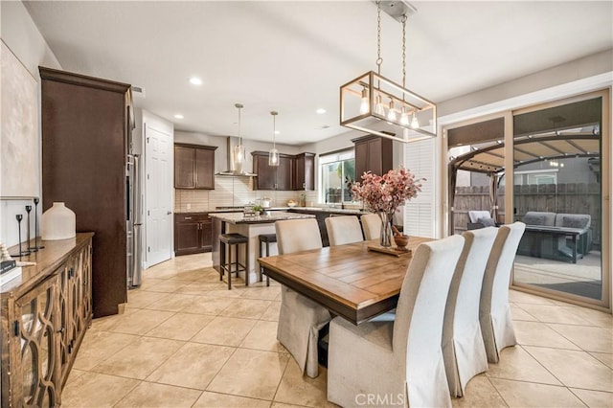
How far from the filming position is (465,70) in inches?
120

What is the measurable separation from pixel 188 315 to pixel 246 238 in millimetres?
1213

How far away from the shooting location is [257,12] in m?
2.12

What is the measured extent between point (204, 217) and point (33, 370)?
453cm

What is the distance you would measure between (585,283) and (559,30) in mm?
2741

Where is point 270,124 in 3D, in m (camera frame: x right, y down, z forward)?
(-0.74, -1.63, 5.38)

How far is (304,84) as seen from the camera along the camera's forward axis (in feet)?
11.4

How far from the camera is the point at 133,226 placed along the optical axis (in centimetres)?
335

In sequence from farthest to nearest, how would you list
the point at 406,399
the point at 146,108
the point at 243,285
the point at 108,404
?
the point at 146,108 → the point at 243,285 → the point at 108,404 → the point at 406,399

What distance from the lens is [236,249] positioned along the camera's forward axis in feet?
12.7

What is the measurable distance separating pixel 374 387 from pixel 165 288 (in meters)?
3.10

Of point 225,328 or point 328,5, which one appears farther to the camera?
point 225,328

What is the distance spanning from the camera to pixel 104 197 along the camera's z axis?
2.57m

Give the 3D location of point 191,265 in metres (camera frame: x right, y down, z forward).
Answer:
(-2.05, 1.10, 4.64)

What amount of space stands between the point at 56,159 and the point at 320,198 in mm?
5297

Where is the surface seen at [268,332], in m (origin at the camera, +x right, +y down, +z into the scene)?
(-0.34, 1.17, 2.37)

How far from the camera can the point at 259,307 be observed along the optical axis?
2.90 m

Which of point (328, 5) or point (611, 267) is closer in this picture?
point (328, 5)

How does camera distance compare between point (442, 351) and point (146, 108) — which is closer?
point (442, 351)

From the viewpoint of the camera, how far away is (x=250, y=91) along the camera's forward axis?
3.68m

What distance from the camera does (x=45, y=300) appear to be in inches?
54.2

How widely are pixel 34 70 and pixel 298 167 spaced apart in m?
5.28

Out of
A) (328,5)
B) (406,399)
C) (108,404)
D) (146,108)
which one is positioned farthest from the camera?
(146,108)
